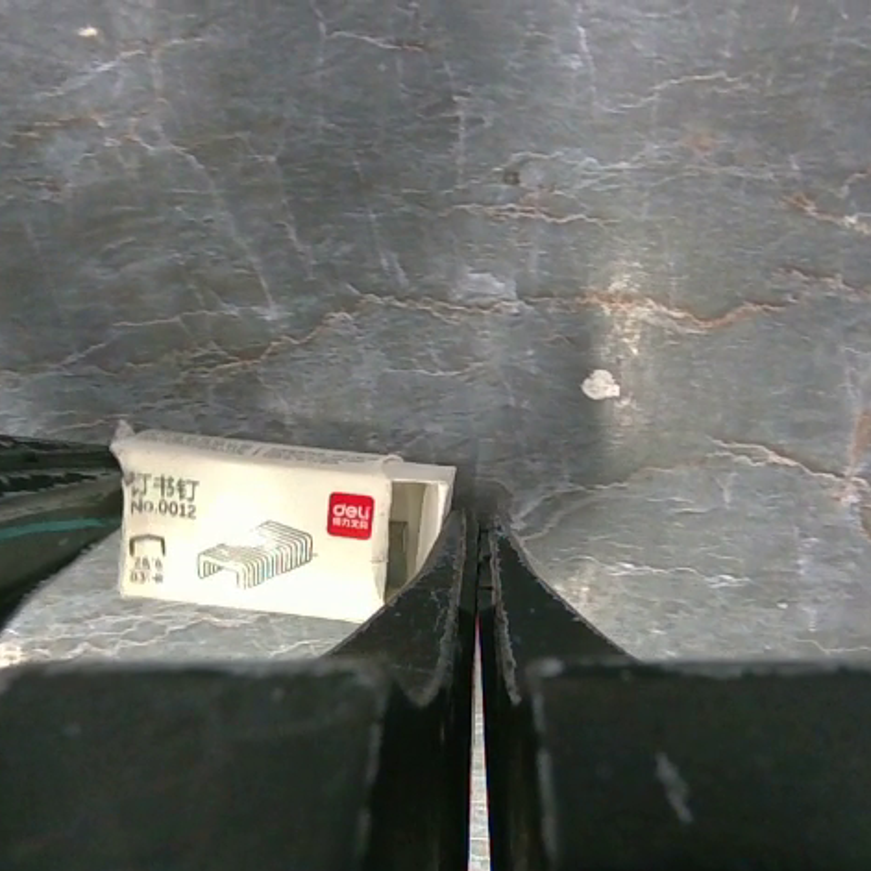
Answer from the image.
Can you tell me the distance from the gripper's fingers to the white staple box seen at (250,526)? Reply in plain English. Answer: That's about 44 millimeters.
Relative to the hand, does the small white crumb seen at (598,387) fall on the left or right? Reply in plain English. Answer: right
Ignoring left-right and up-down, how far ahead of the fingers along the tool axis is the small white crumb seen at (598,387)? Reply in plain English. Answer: It's 19 millimeters.
